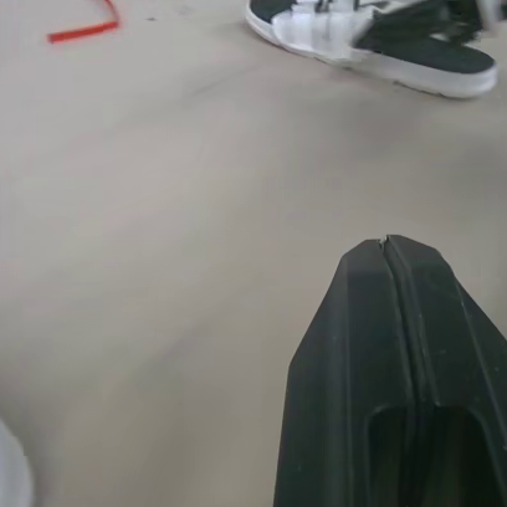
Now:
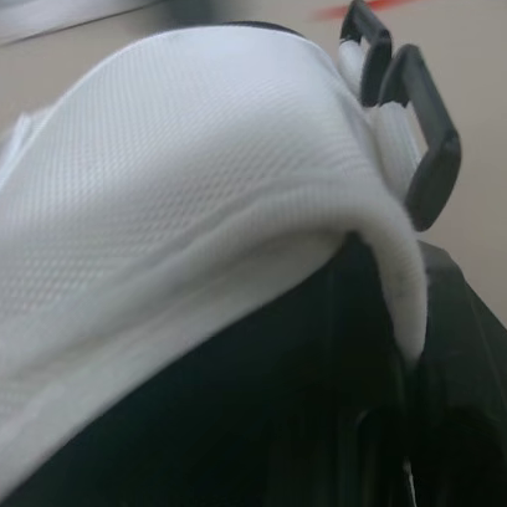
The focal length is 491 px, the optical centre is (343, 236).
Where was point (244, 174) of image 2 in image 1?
out of view
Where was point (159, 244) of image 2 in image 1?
out of view
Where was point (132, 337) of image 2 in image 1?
out of view
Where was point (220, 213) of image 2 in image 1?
out of view
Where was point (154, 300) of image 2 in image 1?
out of view
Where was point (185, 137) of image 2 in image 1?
out of view
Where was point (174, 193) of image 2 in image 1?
out of view
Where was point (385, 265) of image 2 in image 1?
out of view
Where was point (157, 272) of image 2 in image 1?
out of view
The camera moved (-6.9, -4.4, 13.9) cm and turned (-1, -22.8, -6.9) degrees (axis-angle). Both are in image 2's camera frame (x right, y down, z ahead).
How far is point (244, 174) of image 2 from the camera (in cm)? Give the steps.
Match in image 1: out of view, so can't triangulate
Estimated depth ≈ 6.4 cm
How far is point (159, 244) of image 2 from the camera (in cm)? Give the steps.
Match in image 1: out of view, so can't triangulate
Estimated depth ≈ 6.2 cm
